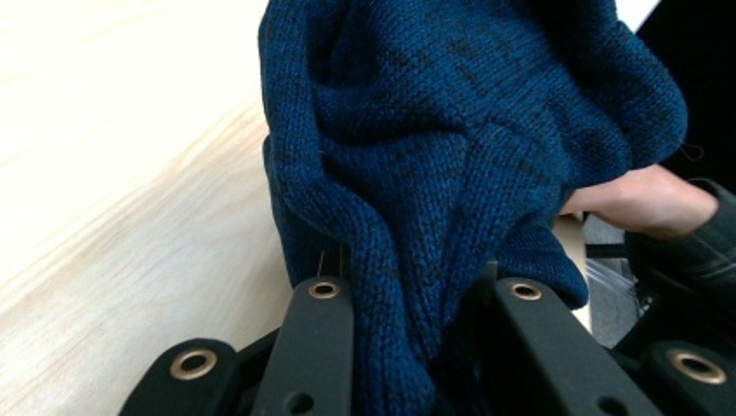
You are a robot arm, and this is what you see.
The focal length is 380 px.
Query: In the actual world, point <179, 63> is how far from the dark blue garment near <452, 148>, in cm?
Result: 27.4
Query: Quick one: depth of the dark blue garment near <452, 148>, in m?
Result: 0.083
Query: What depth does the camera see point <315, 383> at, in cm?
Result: 5.2
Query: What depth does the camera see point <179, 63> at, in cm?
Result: 28.3
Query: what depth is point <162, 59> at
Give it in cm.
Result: 27.8
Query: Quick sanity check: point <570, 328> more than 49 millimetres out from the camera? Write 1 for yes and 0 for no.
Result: 1
